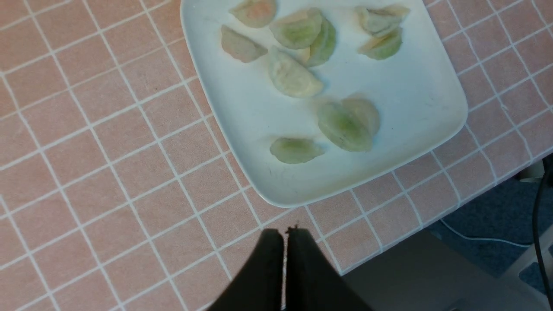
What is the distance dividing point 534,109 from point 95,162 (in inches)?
17.84

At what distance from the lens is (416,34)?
1.327 ft

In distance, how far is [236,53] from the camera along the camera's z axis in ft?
1.197

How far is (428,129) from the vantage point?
39.6 centimetres

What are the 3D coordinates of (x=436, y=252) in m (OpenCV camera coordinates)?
(0.266, 0.156, 0.660)

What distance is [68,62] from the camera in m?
0.362

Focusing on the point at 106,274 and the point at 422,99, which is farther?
the point at 422,99

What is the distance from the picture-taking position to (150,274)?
353 millimetres

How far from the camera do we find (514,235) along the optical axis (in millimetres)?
1264

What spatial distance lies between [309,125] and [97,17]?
0.225m

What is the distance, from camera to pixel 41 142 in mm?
352

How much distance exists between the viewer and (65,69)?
0.361 m

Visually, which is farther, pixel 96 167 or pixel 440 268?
pixel 440 268

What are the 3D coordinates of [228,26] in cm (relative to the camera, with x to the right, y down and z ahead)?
(-4.8, -12.9, 37.6)

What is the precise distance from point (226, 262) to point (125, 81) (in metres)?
0.194

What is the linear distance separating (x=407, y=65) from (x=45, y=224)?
37.7 cm

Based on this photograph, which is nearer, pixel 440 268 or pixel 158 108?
pixel 158 108
